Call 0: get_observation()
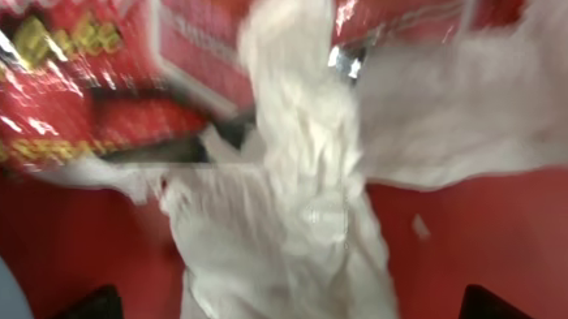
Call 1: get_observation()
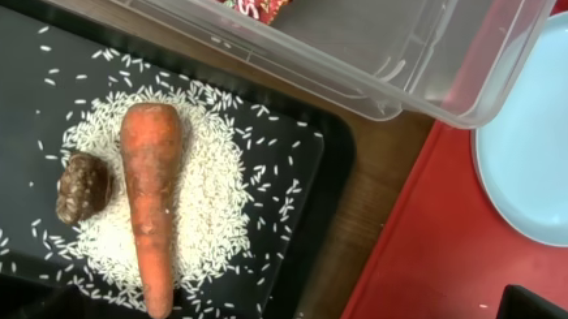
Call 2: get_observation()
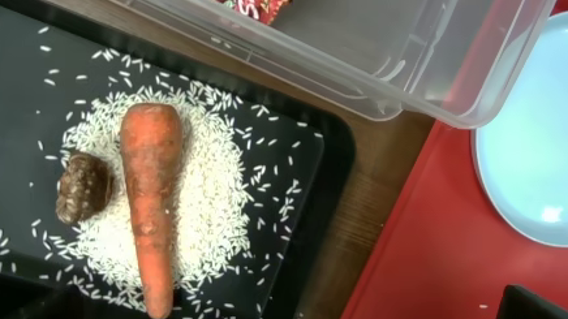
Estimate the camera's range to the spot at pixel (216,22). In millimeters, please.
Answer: 271 mm
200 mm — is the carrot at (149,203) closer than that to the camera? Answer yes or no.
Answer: no
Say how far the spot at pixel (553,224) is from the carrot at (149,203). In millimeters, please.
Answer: 317 mm
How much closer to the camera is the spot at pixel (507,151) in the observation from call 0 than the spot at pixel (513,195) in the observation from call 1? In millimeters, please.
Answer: 227 mm
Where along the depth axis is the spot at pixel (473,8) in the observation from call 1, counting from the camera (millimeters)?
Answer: 311 mm
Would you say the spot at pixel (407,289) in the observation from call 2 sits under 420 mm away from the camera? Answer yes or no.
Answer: yes
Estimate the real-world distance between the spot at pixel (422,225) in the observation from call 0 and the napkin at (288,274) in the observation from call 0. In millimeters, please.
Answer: 39 mm
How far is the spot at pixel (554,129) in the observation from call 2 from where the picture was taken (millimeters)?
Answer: 334 mm
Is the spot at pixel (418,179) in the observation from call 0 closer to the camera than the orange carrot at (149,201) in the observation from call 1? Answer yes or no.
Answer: yes
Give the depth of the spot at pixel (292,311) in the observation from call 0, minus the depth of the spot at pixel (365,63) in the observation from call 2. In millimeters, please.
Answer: -203 mm
